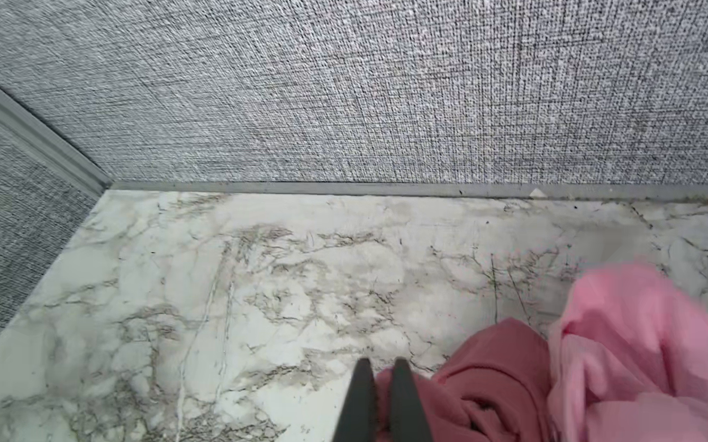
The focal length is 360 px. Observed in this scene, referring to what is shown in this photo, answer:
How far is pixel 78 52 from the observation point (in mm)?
493

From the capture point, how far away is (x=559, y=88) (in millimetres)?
347

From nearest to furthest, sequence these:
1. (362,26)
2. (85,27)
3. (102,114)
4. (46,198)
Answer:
(362,26), (85,27), (102,114), (46,198)

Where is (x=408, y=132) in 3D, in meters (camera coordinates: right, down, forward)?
(0.073, -0.111, 0.456)

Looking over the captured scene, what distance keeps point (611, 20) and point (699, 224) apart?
0.764ft

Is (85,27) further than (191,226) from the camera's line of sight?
No

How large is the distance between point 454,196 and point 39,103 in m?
0.68

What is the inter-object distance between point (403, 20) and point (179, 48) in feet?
0.93

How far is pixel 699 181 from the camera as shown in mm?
384

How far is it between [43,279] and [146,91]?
1.155 ft

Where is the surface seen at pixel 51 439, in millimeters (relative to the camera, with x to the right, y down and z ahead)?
(-353, 237, 489)

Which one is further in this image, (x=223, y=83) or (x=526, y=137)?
(x=223, y=83)

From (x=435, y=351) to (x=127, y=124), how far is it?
57.4cm

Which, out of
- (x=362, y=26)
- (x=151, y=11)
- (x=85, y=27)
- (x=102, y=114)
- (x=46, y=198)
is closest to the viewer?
(x=362, y=26)

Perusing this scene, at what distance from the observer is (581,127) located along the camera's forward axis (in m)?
0.38

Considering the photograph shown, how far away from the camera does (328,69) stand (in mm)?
409

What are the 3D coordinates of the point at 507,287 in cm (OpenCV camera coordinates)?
(17.1, 6.7, 38.9)

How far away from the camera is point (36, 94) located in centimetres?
59.7

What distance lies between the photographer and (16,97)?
614 mm

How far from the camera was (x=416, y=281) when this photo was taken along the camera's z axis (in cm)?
42.9

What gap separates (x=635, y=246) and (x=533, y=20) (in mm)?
252

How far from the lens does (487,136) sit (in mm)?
426

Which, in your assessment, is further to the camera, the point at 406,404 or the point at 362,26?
the point at 362,26
